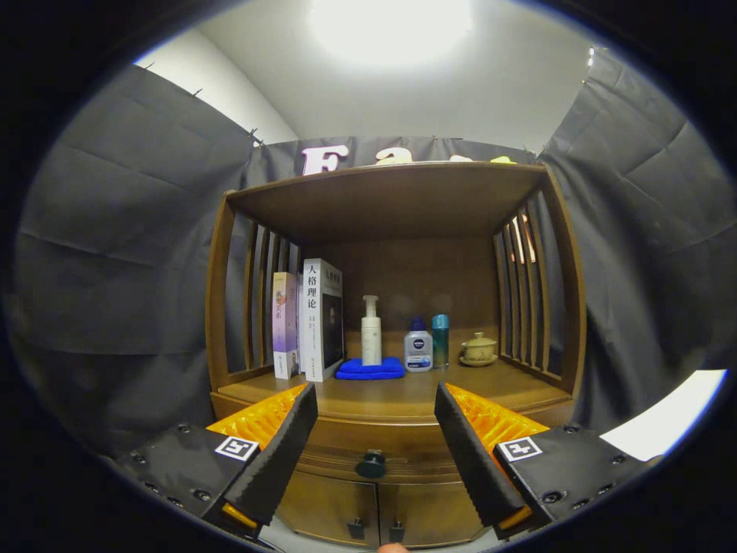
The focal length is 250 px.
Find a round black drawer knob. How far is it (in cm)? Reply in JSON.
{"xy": [371, 469], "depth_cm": 24.0}
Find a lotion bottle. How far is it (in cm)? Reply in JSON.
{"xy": [371, 321], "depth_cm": 54.1}
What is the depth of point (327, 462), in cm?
28.2
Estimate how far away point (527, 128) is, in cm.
191.5
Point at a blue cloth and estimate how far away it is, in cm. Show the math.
Location: (355, 371)
Edge pixels: (338, 369), (403, 367)
Size in the image = √((403 − 338)² + (369 − 367)²) = 65 px
Real size ≈ 12.8 cm
Distance from the camera = focal length × real size ÷ size in the image = 250 × 12.8 ÷ 65 = 49.2 cm
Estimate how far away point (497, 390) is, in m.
0.349
